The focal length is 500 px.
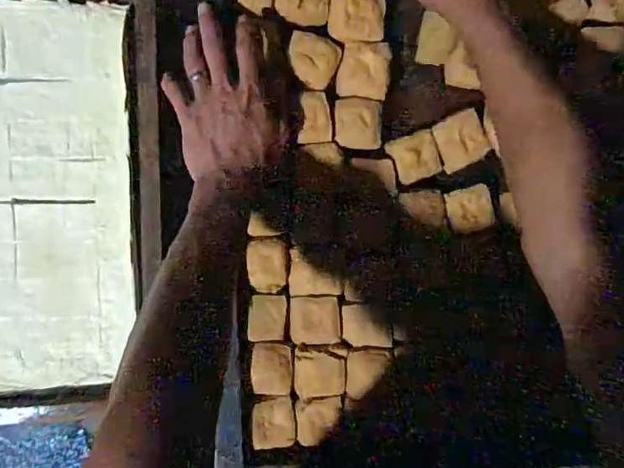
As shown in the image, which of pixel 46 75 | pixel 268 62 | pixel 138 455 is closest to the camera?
pixel 268 62

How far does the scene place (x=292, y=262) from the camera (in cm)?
50.7

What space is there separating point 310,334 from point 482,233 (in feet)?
0.67

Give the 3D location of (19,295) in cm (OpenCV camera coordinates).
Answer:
(-38.0, 8.0, 64.3)

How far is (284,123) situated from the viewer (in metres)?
0.49

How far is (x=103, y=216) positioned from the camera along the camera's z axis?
2.118 ft

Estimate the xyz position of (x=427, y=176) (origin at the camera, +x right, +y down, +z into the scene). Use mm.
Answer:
(120, -60, 527)

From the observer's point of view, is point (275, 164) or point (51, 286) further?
point (51, 286)

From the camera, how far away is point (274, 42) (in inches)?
19.43

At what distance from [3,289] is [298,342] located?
407 mm

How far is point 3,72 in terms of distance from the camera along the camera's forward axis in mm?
622

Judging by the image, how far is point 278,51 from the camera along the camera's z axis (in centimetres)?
49.2

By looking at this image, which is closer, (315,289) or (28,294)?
(315,289)

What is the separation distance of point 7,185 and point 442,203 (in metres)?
0.53

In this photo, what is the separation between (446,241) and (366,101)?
0.17 m

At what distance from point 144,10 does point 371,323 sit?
0.47 metres

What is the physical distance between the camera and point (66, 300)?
0.65 m

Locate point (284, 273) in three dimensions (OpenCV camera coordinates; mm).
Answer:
(-28, 39, 503)

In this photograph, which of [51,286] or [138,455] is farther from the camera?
[51,286]

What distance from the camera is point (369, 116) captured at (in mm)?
512

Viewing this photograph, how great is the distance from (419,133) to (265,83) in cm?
16.6

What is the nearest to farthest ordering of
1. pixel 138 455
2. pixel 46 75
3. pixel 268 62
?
pixel 268 62, pixel 138 455, pixel 46 75

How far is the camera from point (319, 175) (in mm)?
510
